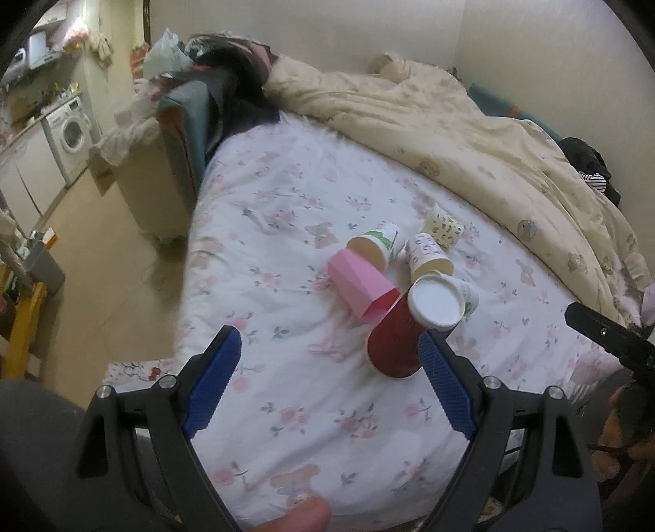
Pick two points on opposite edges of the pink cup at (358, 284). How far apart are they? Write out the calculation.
True span ≈ 6.1 cm
Edge pixels: (343, 301), (375, 267)
Span in the image = √((375 - 343)² + (301 - 267)²) = 47 px
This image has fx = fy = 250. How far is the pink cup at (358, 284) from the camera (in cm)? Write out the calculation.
Distance from the camera = focal length · true span / span in the image = 250 · 6.1 / 47 = 32.4 cm
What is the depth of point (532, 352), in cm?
29.6
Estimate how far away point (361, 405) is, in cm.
25.8
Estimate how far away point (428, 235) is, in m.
0.381
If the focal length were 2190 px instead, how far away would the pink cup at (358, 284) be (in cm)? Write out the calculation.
Distance from the camera = focal length · true span / span in the image = 2190 · 6.1 / 47 = 284.2 cm
